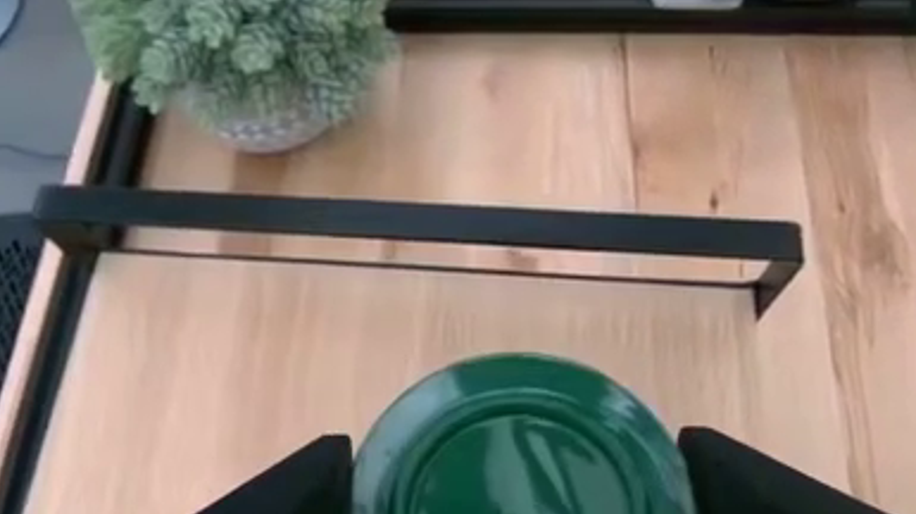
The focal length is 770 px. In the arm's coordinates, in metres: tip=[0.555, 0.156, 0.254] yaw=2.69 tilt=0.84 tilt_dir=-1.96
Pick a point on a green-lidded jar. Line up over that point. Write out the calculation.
Green-lidded jar: pixel (524, 510)
Spot straight below the gripper: (524, 465)
Error right in the picture: about -0.001 m
Error up in the picture: about -0.010 m
Picture right, in the arm's axes = (cos(yaw), sin(yaw)) = (cos(2.69), sin(2.69)) = (-0.900, 0.436)
Picture up, in the arm's axes = (-sin(yaw), cos(yaw)) = (-0.436, -0.900)
Move = error right * picture right + error up * picture up = -0.001 * (-0.900, 0.436) + (-0.010) * (-0.436, -0.900) = (0.005, 0.009) m
Target = tip + move = (0.555, 0.156) + (0.005, 0.009) = (0.560, 0.165) m
Length of the move = sqrt(0.005^2 + 0.009^2) = 0.010 m
Lined up already (within 0.02 m)? 0.010 < 0.02, so yes
